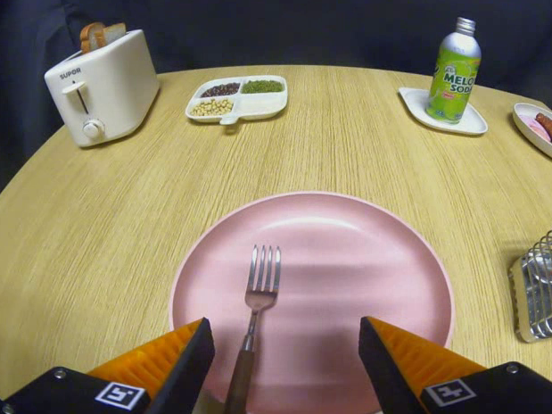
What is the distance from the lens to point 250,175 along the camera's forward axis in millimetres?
317

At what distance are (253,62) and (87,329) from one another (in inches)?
28.57

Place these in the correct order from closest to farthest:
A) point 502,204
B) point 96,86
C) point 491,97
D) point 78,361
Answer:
point 78,361 → point 502,204 → point 96,86 → point 491,97

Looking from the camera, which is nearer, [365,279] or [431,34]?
[365,279]

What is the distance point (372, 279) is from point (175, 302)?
14.6cm

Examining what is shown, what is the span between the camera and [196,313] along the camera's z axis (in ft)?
0.637

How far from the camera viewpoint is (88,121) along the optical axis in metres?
0.346

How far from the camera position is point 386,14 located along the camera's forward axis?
485 millimetres

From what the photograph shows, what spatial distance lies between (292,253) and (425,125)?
1.019ft

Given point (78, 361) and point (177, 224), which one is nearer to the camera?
point (78, 361)

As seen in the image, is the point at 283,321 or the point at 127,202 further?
the point at 127,202

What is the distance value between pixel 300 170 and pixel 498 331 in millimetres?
270

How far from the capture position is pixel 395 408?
75 millimetres

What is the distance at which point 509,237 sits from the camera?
0.225 m

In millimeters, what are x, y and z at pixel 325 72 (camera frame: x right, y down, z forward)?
(99, -313, 530)

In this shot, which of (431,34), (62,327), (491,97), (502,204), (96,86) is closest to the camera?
(62,327)

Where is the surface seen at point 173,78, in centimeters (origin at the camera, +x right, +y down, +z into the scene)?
(-23.7, -33.8, 58.1)

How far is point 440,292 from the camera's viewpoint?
0.178m

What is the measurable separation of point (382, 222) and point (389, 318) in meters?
0.091

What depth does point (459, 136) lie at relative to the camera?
353 millimetres

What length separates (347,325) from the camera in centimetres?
18.8

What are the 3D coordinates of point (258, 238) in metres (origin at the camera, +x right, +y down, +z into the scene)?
(-0.015, 0.030, 0.243)

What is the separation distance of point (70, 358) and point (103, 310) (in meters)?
0.065
